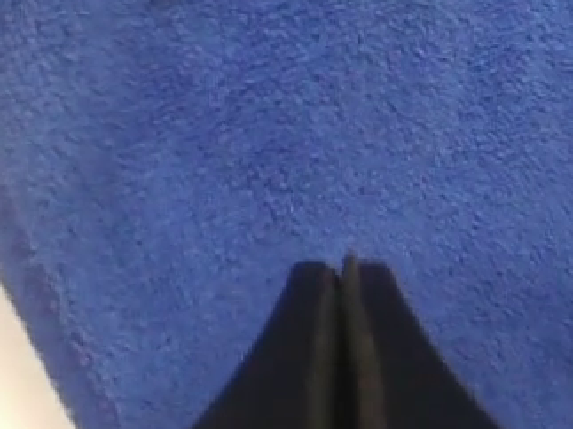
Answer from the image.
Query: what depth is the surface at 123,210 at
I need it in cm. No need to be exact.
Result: 14 centimetres.
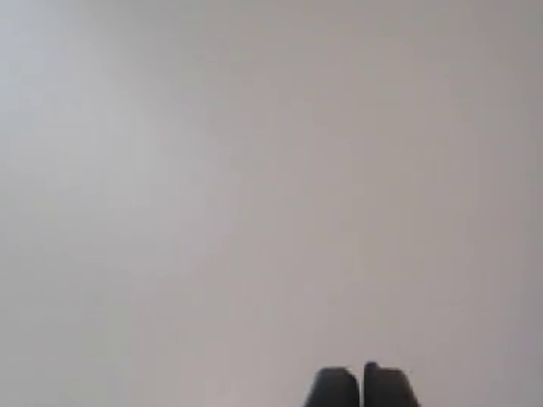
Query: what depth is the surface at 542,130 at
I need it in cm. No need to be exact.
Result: 42 centimetres.
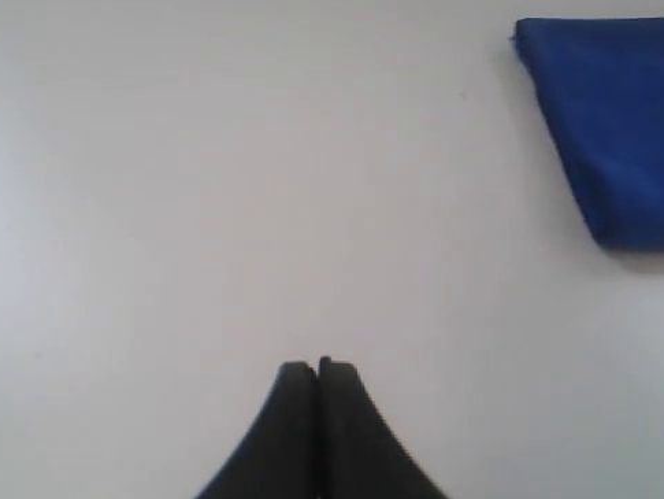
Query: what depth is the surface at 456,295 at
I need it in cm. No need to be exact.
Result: 33 centimetres.
